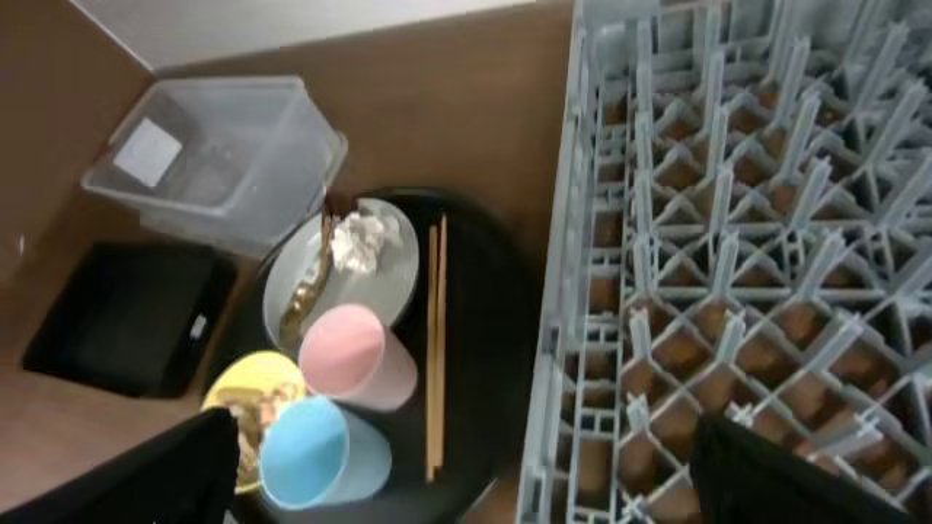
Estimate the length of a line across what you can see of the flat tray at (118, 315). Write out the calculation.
Actual span ≈ 19.7 cm
Edges: (98, 387), (163, 244)
Apparent span = √((163 - 98)² + (387 - 244)²) = 157 px
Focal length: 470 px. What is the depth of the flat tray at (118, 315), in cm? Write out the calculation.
Depth = focal length · actual span / apparent span = 470 · 19.7 / 157 = 59.0 cm
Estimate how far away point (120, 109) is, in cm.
92.1
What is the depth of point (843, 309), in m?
0.32
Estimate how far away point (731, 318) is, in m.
0.27
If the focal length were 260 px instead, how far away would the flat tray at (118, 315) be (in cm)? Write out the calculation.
Depth = focal length · actual span / apparent span = 260 · 19.7 / 157 = 32.6 cm
